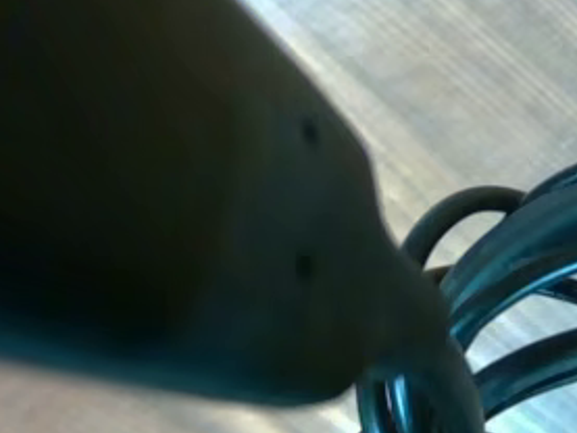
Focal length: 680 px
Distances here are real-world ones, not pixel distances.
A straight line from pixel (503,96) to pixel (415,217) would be 50 millimeters long.
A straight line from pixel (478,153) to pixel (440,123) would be 16 millimeters long.
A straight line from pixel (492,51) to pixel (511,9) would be 14 millimeters long.
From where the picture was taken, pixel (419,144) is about 218 millimeters away.
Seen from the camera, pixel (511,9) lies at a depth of 198 millimeters.
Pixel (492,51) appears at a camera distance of 204 millimeters.
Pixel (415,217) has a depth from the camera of 226 millimeters.
